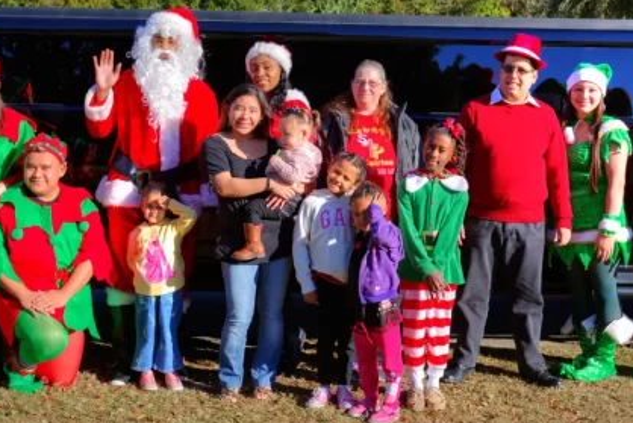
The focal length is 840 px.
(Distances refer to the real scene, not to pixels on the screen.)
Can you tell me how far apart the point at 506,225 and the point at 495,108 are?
572 mm

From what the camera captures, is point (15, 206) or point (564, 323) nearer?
point (15, 206)

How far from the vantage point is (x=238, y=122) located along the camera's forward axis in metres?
3.89

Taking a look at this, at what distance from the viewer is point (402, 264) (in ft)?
13.0

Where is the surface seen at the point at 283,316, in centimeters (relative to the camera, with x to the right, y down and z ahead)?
(-16, 50, 407)

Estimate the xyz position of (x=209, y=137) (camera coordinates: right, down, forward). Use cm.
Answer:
(-50, -35, 391)

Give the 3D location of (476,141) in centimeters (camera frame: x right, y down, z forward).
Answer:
(78, -34, 418)

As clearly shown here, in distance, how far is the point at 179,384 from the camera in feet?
13.5

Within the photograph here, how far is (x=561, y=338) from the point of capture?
5425 millimetres

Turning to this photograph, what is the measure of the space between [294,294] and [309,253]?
86 centimetres

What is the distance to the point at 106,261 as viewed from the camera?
13.5 ft

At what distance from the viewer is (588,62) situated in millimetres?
4641

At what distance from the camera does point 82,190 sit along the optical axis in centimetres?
413

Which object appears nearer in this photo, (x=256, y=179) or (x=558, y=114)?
(x=256, y=179)

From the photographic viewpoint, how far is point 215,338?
16.6 feet

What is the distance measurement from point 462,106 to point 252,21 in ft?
3.95

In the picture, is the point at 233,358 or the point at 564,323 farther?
the point at 564,323

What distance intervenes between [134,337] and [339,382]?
1.10m

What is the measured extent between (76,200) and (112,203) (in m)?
0.18

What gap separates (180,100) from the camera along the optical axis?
4.12 meters

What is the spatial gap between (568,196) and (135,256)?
2.16 m
